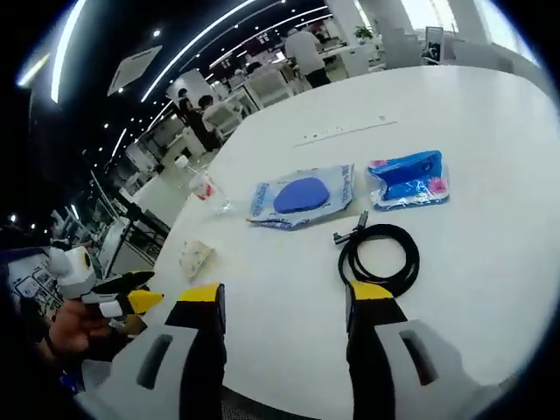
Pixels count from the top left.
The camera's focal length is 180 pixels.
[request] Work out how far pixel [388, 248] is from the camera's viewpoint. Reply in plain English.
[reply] The camera is separated from pixel [388, 248] by 20.9 cm.
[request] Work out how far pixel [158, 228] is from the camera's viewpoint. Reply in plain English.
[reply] The camera is separated from pixel [158, 228] by 75.2 cm.
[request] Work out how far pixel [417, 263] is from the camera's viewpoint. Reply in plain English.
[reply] The camera is separated from pixel [417, 263] by 16.6 cm.
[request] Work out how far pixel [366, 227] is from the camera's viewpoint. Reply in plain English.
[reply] The camera is separated from pixel [366, 227] by 24.6 cm.
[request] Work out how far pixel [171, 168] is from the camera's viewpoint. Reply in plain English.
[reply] The camera is separated from pixel [171, 168] by 461.0 cm.
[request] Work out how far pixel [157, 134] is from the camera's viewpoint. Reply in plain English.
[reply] The camera is separated from pixel [157, 134] by 430.9 cm.
